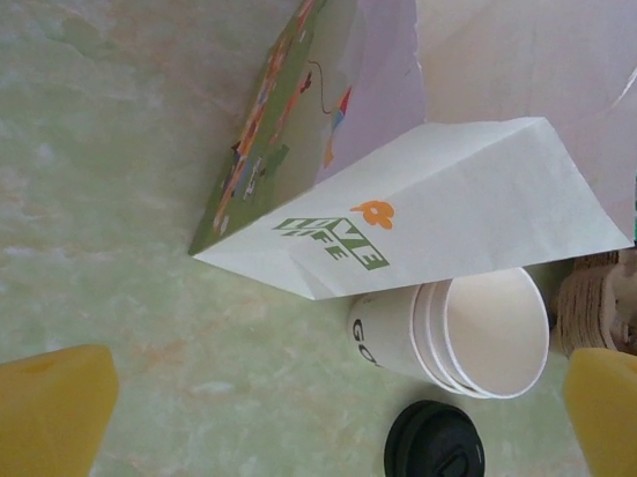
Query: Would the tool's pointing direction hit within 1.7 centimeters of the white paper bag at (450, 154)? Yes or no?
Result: No.
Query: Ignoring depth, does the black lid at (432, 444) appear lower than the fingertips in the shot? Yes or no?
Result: Yes.
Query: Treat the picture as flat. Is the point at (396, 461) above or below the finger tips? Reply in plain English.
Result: The point at (396, 461) appears below the finger tips in the picture.
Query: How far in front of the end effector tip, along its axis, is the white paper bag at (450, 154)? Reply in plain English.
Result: Approximately 8.6 centimeters.
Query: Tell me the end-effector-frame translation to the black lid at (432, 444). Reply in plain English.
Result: Roughly 7.4 centimeters to the right, 26.9 centimeters down and 14.9 centimeters forward.
